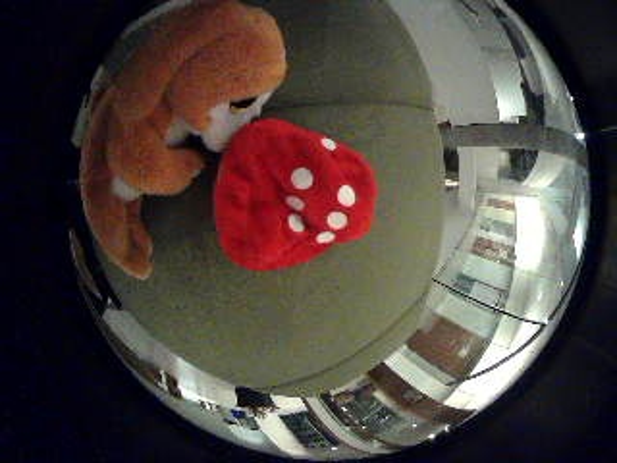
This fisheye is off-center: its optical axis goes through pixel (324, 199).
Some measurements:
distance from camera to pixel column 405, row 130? about 20.2 cm
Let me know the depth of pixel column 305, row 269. about 15.4 cm
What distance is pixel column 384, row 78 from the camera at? about 16.8 cm
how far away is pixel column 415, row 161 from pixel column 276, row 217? about 24.7 cm
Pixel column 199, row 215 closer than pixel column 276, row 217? no
